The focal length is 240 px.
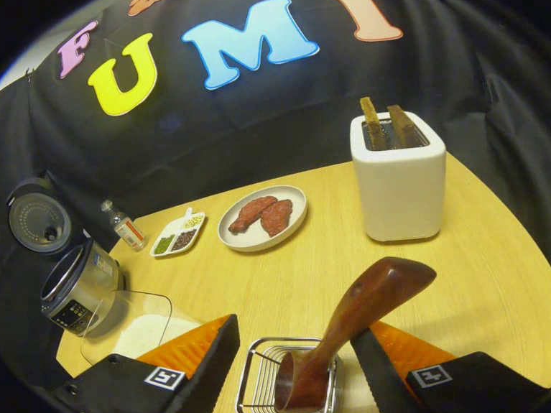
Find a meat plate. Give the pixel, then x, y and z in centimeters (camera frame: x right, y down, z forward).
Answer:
(262, 217), at (-2.6, 2.5, 47.0)

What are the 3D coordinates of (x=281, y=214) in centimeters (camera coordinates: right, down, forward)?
(1.1, 1.7, 45.3)

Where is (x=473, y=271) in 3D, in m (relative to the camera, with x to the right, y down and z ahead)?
(0.247, 0.086, 0.198)

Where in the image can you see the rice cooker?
[77, 286]

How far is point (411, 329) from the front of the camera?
7.19 inches

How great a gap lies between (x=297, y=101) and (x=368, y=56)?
26.6 centimetres

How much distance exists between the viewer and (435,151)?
19.7cm

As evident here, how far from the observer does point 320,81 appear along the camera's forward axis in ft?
1.772

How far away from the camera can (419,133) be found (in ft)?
0.803

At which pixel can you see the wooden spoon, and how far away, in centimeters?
[347,327], 10.3 centimeters

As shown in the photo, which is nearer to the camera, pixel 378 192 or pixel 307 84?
pixel 378 192

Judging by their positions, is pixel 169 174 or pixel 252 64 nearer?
pixel 252 64

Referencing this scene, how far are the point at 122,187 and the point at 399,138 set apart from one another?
959 millimetres

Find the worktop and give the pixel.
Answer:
[501, 297]

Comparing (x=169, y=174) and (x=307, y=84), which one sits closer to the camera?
(x=307, y=84)

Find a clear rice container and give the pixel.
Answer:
(139,327)

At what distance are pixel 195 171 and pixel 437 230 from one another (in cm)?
71.5

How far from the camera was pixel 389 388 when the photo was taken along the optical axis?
0.057 meters

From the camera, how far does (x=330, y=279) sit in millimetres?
296

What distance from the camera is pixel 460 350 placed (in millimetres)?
129

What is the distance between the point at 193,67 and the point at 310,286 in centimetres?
71.2

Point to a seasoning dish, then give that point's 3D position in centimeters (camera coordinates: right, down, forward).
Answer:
(177,234), at (-26.7, 8.1, 58.1)

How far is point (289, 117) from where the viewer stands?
613 mm
